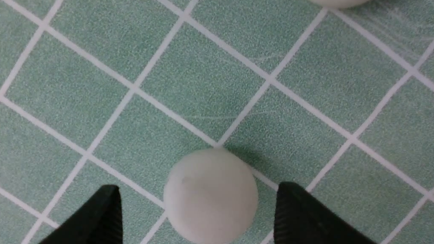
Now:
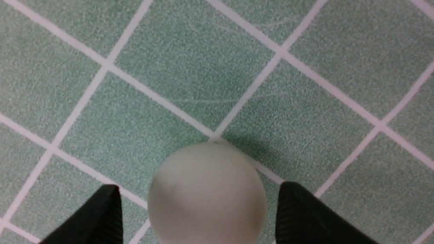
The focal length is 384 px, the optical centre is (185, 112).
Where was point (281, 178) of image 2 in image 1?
[272, 182]
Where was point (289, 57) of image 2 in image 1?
[277, 83]
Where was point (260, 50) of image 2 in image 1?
[253, 77]
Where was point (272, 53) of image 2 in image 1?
[263, 80]
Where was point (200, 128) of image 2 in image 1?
[206, 139]
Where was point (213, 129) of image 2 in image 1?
[216, 140]
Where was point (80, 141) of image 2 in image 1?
[110, 148]
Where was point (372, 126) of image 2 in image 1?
[345, 139]
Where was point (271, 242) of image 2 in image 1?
[265, 236]
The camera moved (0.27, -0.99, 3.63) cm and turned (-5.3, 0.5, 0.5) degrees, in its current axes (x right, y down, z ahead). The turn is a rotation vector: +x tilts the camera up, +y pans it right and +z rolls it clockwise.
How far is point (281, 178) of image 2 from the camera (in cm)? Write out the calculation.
In image 1: (272, 182)
Lens distortion: small
With the camera's turn undone = (272, 182) rotated by (5.3, -0.5, -0.5) degrees = (268, 145)
Shift in y = 145 - 178 = -33 px
Pixels from centre = 145 - 112 = 33 px
Depth = (focal length * move down - pixels from centre * move ahead) / shift = (384 * (-0.99) - 33 * 3.63) / (-33) = (-380.16 - 119.79) / (-33) = -499.95 / (-33) = 15.2 cm
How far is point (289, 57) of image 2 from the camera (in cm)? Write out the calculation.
In image 1: (277, 83)
Lens distortion: small
With the camera's turn undone = (277, 83) rotated by (5.3, -0.5, -0.5) degrees = (274, 46)
Shift in x = 274 - 289 = -15 px
Pixels from centre = 274 - 185 = 89 px
Depth = (focal length * move right - pixels from centre * move ahead) / shift = (384 * 0.27 - 89 * 3.63) / (-15) = (103.68 - 323.07) / (-15) = -219.39 / (-15) = 14.6 cm
